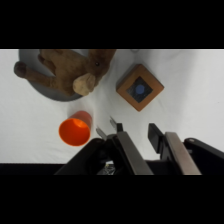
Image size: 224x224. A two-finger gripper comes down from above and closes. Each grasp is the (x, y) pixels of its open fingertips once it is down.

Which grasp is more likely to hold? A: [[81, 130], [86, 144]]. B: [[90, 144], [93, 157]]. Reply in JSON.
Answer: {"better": "A", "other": "misses"}

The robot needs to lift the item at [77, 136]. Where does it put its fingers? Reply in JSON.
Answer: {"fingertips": [[63, 119], [91, 135]]}

